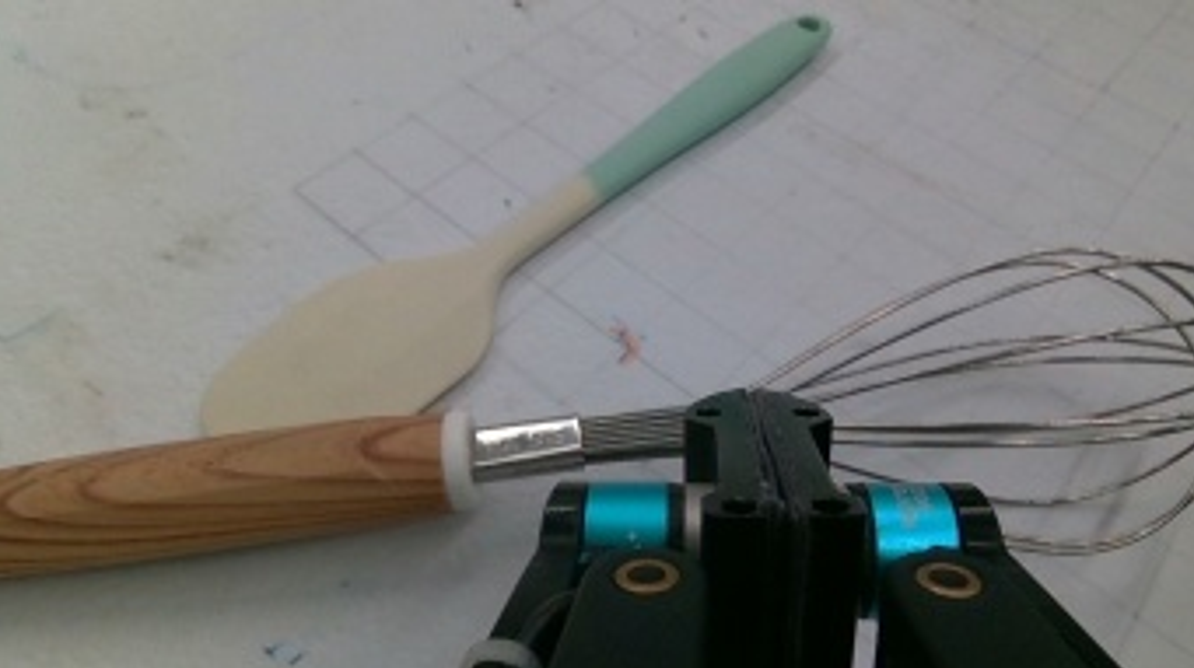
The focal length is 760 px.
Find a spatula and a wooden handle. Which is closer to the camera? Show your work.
Spatula: pixel (379, 340), depth ~ 16.7 cm
Wooden handle: pixel (257, 487), depth ~ 13.0 cm
Compare the depths: 13.0 < 16.7
Answer: wooden handle
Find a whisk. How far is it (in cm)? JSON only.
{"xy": [1076, 354], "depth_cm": 18.3}
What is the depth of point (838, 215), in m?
0.20
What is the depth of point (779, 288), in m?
0.19
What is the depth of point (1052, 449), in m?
0.17
